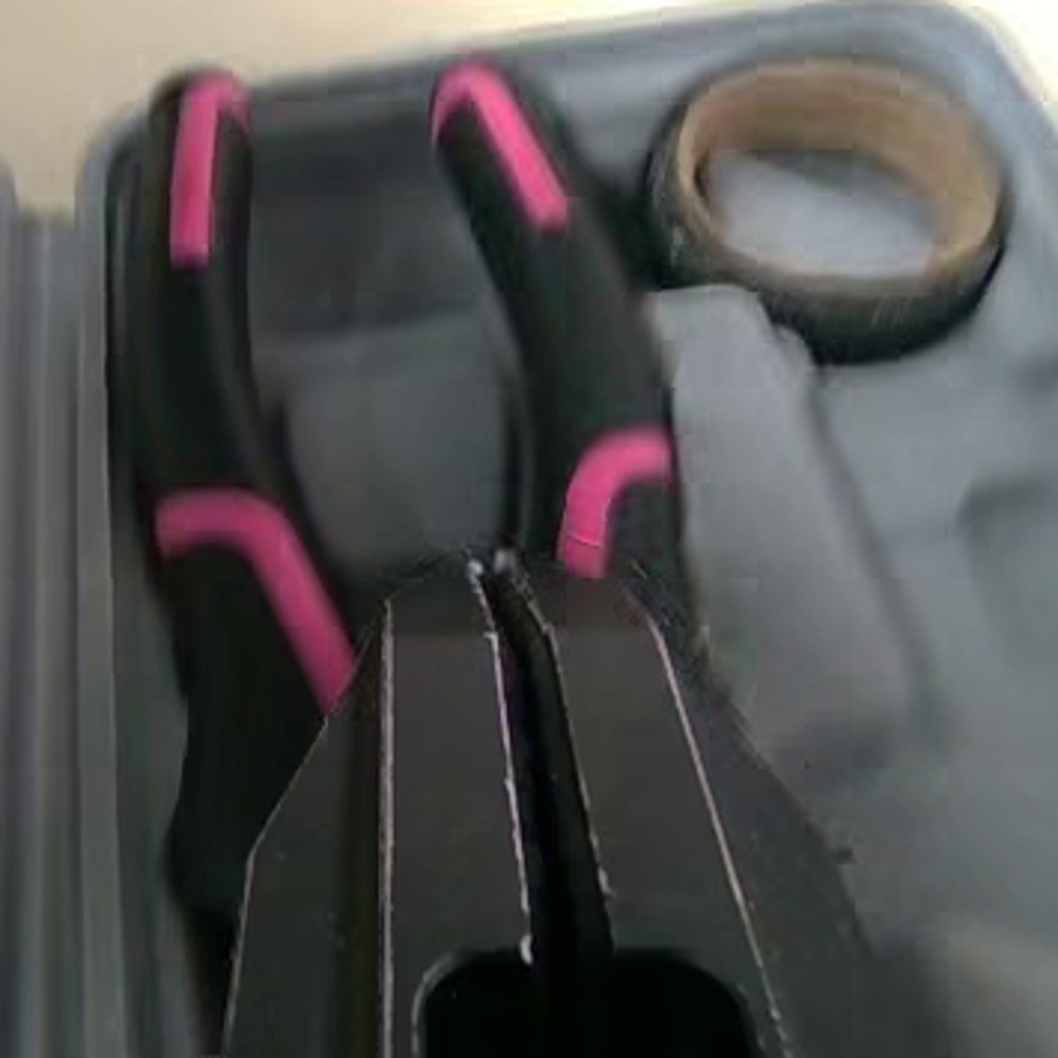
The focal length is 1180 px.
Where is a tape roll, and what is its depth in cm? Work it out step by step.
Position in the image: (803, 105)
Edge pixels: (679, 117), (988, 278)
Apparent size = sqrt((988 - 679)^2 + (278 - 117)^2) = 348 px
Real size: about 4.0 cm
Depth = focal length * real size / apparent size = 1180 * 4.0 / 348 = 13.6 cm
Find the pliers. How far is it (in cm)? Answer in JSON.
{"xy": [266, 618], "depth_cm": 10.4}
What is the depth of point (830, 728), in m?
0.109
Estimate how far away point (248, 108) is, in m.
0.137
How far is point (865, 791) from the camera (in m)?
0.106
